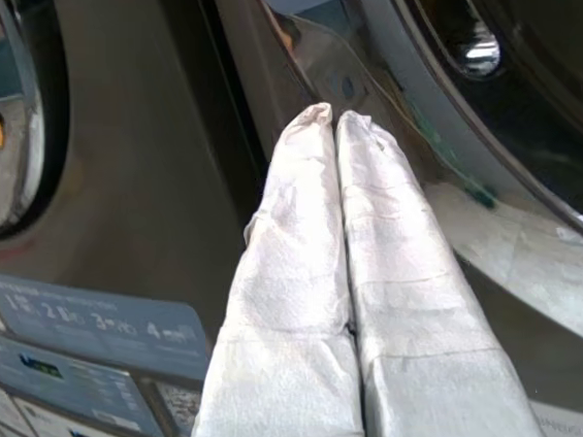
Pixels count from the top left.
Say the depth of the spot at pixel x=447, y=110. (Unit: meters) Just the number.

0.248

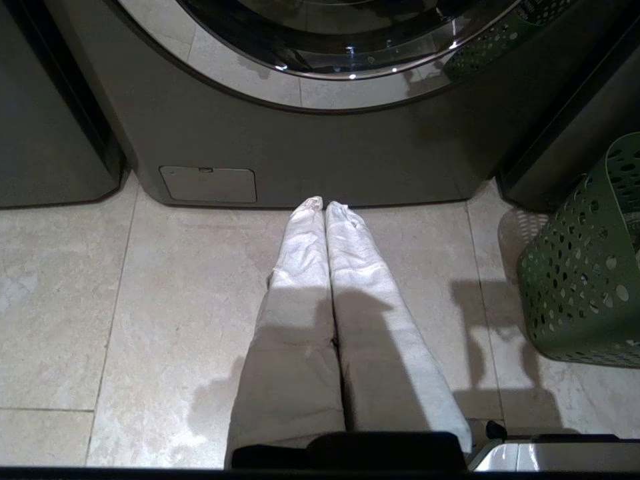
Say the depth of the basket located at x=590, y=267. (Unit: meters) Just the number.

0.620

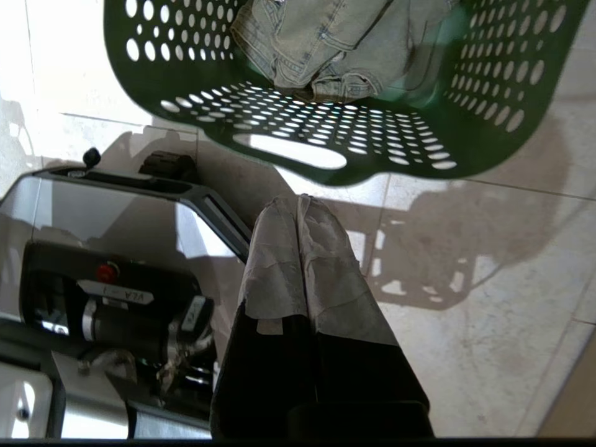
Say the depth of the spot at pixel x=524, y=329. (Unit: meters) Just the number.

0.726

